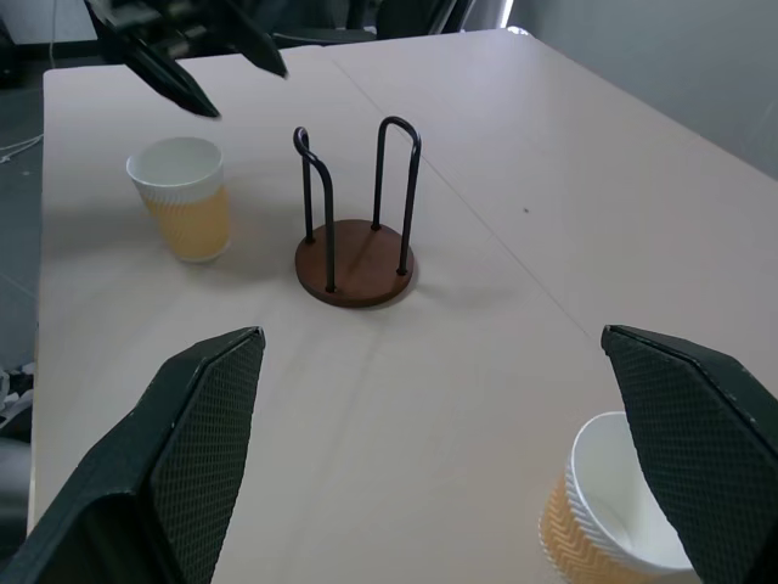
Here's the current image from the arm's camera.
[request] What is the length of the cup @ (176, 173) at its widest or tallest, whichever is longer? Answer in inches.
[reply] 4
